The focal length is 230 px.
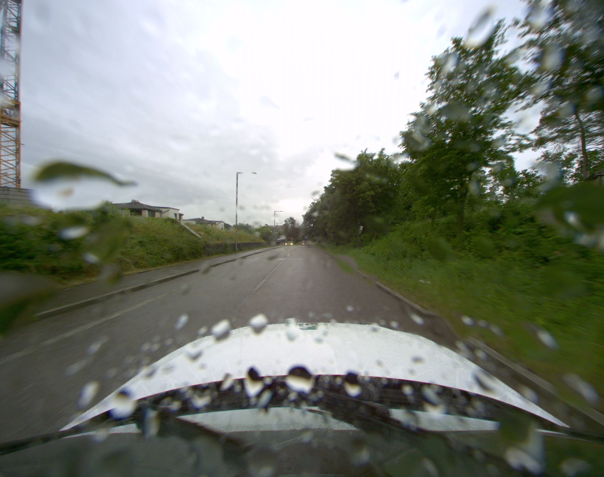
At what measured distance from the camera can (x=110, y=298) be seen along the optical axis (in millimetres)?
5894

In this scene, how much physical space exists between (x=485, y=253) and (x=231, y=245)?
20.2 metres

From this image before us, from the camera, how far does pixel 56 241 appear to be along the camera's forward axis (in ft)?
22.8

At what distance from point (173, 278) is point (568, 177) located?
8441 centimetres

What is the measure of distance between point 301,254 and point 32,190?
21399 millimetres

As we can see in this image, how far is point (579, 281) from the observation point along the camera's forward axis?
378 cm

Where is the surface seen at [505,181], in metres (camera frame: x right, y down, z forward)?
(18.50, -5.13, 21.03)

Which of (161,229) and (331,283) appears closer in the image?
(331,283)

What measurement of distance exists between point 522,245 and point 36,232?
1321 cm

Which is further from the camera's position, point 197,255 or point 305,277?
point 197,255

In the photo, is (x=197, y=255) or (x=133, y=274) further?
(x=197, y=255)

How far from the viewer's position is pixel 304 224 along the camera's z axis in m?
64.0

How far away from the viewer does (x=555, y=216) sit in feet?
20.1

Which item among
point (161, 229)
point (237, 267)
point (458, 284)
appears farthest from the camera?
point (161, 229)

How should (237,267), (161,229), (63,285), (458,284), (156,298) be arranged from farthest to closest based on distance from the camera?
(161,229), (237,267), (63,285), (156,298), (458,284)

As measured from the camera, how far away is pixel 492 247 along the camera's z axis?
662 centimetres

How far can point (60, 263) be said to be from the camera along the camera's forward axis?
6666 mm

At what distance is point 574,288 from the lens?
12.6ft

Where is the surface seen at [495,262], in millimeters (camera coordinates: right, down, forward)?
(4597, 606, 5494)

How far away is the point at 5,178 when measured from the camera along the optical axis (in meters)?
18.3

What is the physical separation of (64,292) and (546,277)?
37.4ft

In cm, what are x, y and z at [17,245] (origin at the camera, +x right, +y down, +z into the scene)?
(-730, 21, 571)

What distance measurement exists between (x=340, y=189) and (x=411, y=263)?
40.9 feet
